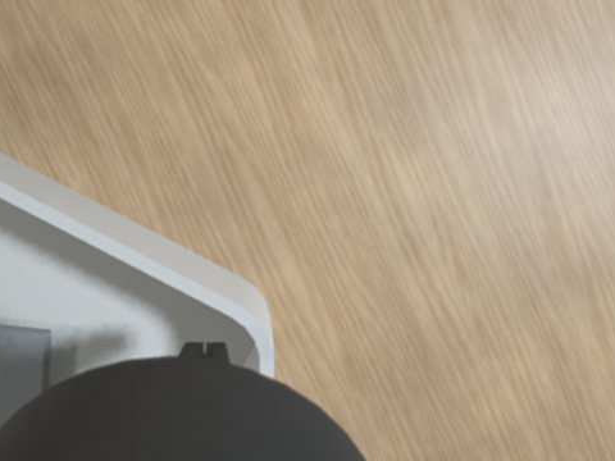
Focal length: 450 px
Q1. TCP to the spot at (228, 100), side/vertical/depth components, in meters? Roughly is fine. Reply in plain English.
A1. Estimate: 0.01 m to the right, 0.10 m up and 0.06 m forward.

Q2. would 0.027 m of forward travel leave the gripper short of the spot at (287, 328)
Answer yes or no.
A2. Yes.

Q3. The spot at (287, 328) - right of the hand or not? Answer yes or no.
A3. Yes.

